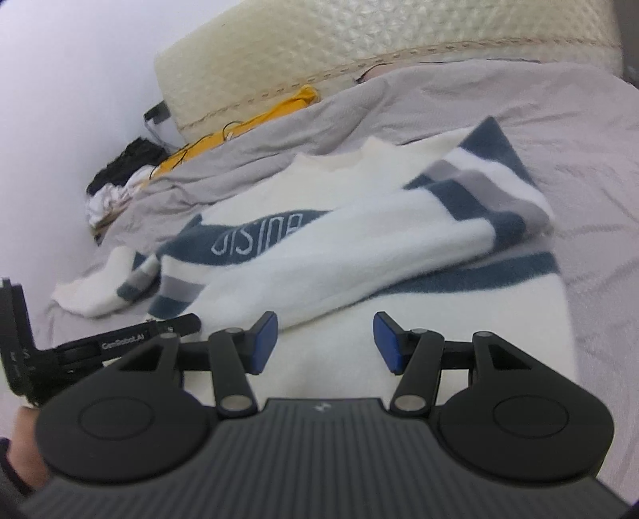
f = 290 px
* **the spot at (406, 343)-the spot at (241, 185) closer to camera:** The spot at (406, 343)
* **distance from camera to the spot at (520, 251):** 23.8 cm
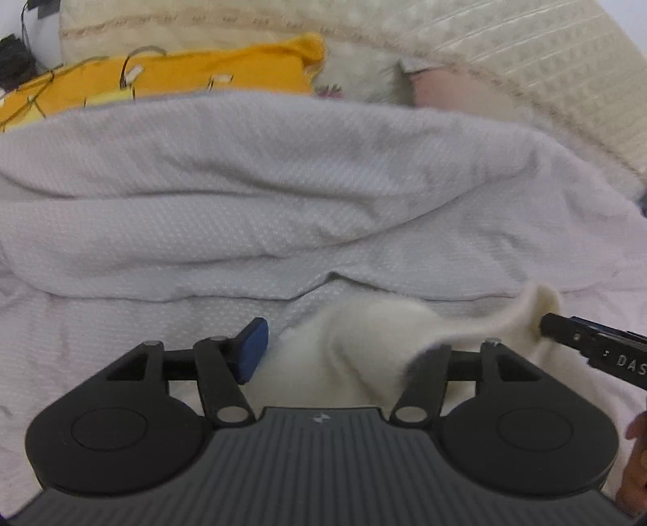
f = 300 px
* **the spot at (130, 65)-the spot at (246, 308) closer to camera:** The spot at (246, 308)
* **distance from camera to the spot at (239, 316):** 20.7 cm
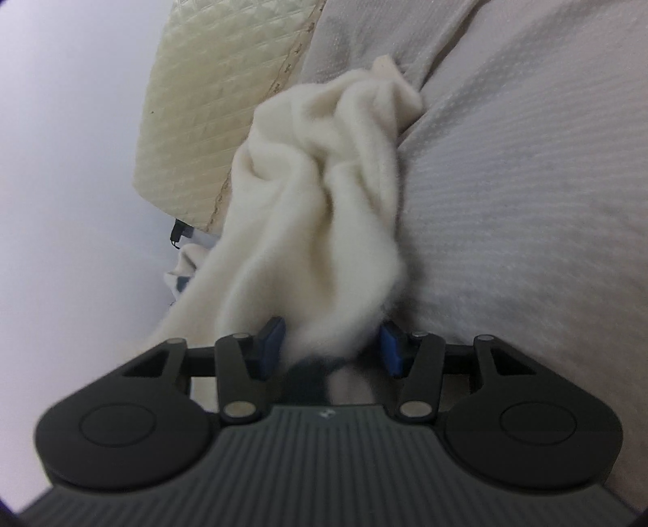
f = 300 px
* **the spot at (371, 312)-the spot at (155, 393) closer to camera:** The spot at (155, 393)
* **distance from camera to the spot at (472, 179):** 14.9 cm
